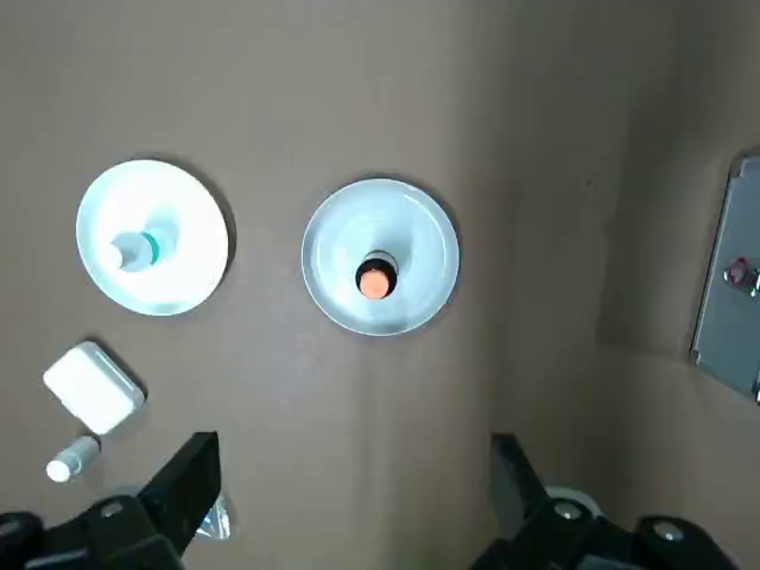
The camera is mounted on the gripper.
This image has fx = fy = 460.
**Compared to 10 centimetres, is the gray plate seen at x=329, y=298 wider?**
Yes.

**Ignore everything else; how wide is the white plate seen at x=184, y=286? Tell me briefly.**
Maybe 18.7 centimetres.

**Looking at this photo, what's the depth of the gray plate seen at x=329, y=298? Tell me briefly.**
I'd say 56.0 centimetres.

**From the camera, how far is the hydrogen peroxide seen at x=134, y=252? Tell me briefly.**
Roughly 50.4 centimetres.

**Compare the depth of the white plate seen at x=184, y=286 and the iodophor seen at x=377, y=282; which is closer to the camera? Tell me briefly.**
Closer: the iodophor

